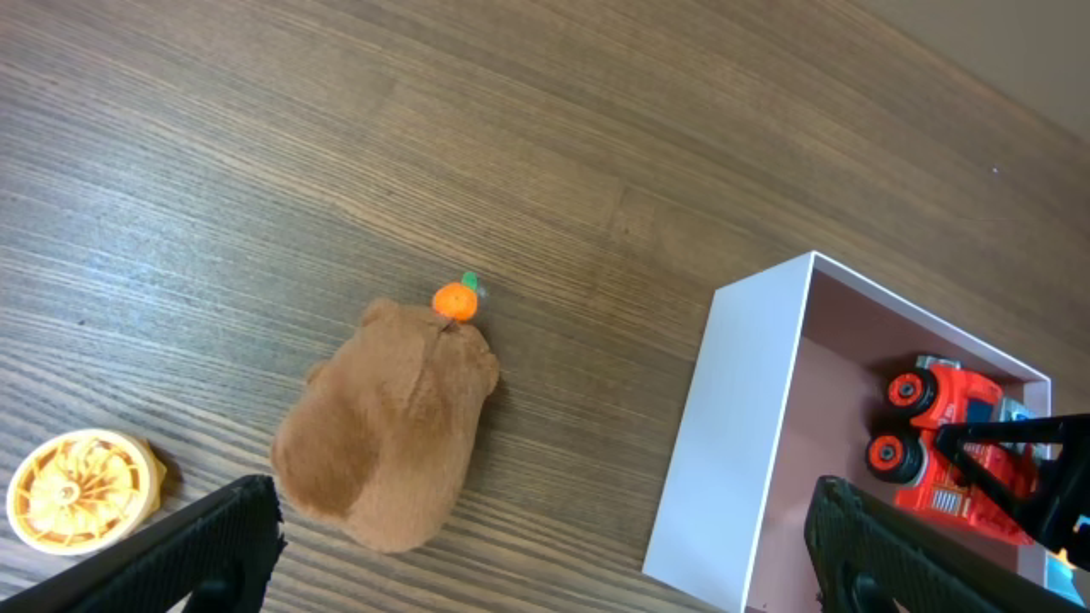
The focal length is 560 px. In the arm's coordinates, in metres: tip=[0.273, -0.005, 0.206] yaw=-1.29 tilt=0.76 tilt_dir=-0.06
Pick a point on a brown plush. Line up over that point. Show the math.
Brown plush: pixel (384, 428)
Going straight down, the gripper lands at: (435, 470)
Gap right in the picture: about -0.022 m
Gap up in the picture: about 0.017 m
Picture right, in the arm's axes = (cos(yaw), sin(yaw)) = (cos(-1.29), sin(-1.29)) = (0.277, -0.961)
Picture up, in the arm's axes = (-sin(yaw), cos(yaw)) = (0.961, 0.277)
Move = gap right * picture right + gap up * picture up = -0.022 * (0.277, -0.961) + 0.017 * (0.961, 0.277) = (0.010, 0.026) m
Target = tip + move = (0.273, -0.005) + (0.010, 0.026) = (0.283, 0.021) m
Length of the move = sqrt(0.010^2 + 0.026^2) = 0.028 m
Lined up before moving (within 0.02 m)? 0.028 >= 0.02, so no
